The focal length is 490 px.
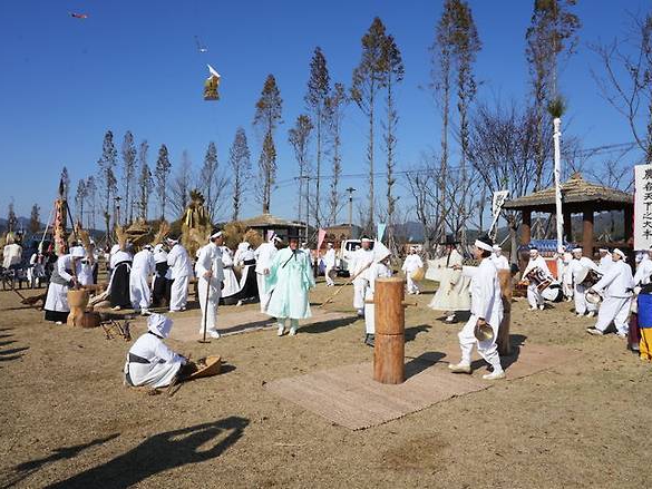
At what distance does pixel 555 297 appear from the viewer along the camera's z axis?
13.2 m

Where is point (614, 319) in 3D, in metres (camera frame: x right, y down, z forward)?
(5.35, 1.39, 9.17)

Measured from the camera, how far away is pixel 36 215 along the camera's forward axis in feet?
185

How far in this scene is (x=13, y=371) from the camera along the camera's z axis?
648 cm

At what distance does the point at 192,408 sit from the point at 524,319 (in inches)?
317

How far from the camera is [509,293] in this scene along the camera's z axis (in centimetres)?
749

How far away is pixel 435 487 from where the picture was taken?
351cm

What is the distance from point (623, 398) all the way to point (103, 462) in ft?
17.4

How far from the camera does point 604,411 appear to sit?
504cm

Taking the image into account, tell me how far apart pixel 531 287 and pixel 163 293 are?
9498mm

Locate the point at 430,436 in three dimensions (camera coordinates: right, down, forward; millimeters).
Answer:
(929, 1701, 4389)

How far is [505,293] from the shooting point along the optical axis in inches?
288

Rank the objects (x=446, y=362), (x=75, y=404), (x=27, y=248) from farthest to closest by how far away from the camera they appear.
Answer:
(x=27, y=248)
(x=446, y=362)
(x=75, y=404)

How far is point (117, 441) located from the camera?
4.23m

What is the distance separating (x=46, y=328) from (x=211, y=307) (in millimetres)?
3554

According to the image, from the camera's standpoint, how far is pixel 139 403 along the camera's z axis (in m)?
5.22

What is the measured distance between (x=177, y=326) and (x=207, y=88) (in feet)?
16.5

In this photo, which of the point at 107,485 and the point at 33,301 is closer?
the point at 107,485

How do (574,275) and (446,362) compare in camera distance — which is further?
(574,275)

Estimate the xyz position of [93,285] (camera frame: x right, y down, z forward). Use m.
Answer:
(-5.32, 0.94, 11.32)

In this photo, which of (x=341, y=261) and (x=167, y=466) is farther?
(x=341, y=261)

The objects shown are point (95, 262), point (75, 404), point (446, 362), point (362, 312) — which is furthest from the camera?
point (95, 262)

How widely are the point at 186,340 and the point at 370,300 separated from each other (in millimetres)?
3642
